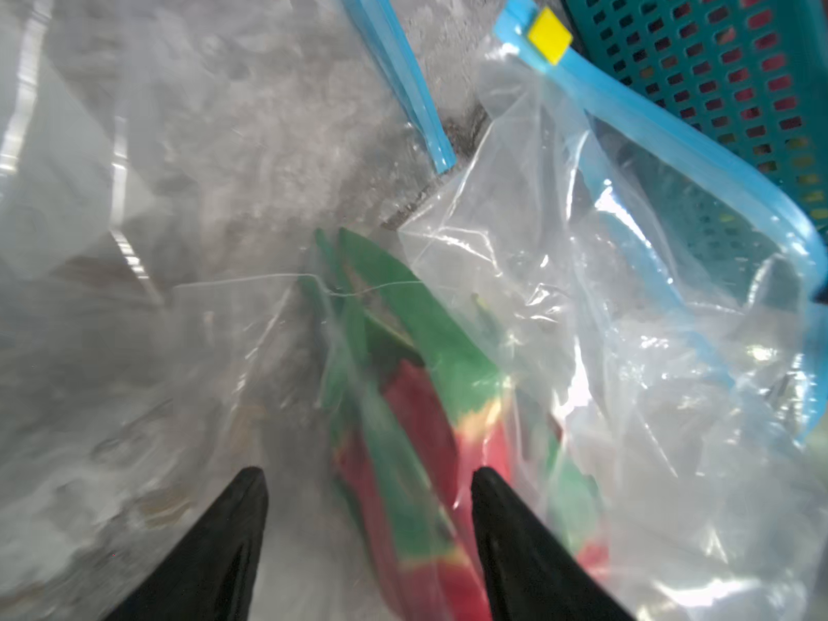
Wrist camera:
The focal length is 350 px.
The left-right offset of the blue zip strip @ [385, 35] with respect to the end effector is 0.6 centimetres right.
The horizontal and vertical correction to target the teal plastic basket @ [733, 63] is 19.8 centimetres right and 10.7 centimetres up.
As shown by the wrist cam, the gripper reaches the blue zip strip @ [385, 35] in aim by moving up.
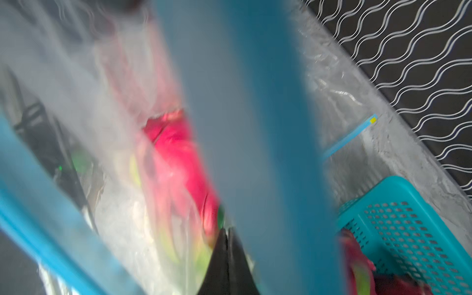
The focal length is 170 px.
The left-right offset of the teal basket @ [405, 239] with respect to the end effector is 31.1 centimetres right.
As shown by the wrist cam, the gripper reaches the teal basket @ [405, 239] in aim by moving down.
